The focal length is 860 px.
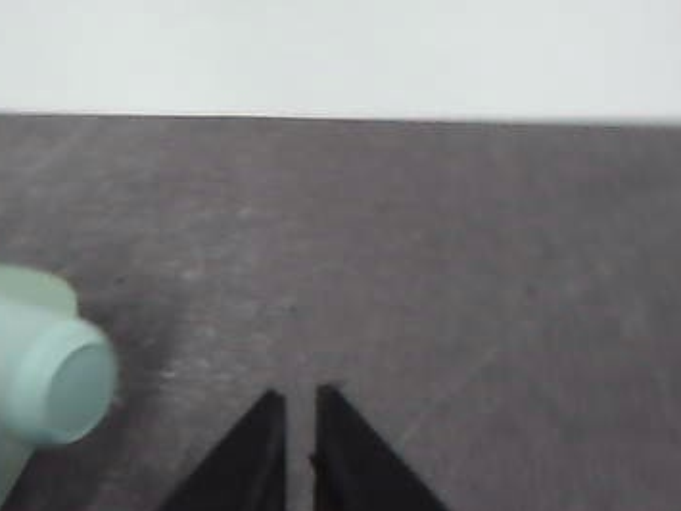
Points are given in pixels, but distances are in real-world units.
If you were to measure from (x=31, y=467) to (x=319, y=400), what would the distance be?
0.257 meters

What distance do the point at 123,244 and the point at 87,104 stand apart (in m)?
0.273

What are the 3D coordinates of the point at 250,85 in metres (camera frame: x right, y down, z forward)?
(-0.077, -0.145, 0.730)

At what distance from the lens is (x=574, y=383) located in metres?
0.400

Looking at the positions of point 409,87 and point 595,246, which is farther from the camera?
point 409,87

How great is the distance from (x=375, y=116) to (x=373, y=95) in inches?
0.74

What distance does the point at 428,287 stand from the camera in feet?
1.565

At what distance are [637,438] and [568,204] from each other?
0.237 m

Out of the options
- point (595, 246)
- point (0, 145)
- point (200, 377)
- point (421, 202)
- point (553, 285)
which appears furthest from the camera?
point (0, 145)

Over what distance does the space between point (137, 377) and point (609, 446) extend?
207 mm

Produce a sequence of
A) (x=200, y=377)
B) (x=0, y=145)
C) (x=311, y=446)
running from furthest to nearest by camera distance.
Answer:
(x=0, y=145)
(x=200, y=377)
(x=311, y=446)

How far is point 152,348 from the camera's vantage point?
423 millimetres

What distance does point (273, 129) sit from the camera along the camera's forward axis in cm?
71.2

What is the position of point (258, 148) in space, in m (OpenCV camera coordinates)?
(-0.064, -0.083, 0.669)

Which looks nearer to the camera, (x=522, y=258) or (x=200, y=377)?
(x=200, y=377)

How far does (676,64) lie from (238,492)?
69.4 cm

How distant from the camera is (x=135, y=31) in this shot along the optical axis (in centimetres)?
71.4

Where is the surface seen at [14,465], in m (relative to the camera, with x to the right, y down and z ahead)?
(-0.113, 0.072, 0.299)

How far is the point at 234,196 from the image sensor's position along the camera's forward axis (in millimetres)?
588

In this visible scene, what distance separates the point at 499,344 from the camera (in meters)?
0.427

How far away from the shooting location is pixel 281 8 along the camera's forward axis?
698mm

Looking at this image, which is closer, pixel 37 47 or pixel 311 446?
pixel 311 446

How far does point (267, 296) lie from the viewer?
1.533ft
